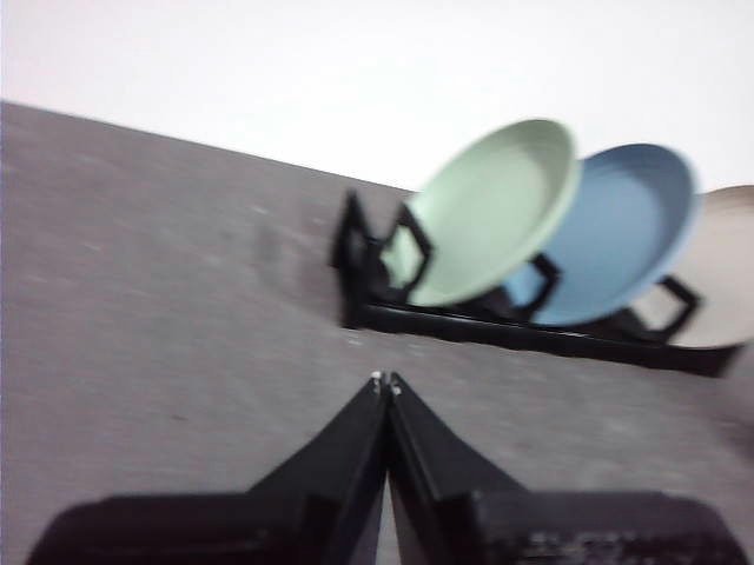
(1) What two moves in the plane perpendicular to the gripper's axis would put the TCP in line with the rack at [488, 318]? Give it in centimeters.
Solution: 8.9 right, 12.0 down
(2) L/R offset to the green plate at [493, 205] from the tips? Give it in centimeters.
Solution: 9.7 right
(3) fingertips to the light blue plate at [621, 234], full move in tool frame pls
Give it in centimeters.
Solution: 21.2 right, 5.6 down, 35.2 forward
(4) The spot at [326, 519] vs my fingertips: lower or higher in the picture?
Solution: lower
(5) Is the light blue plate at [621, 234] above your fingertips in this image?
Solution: yes
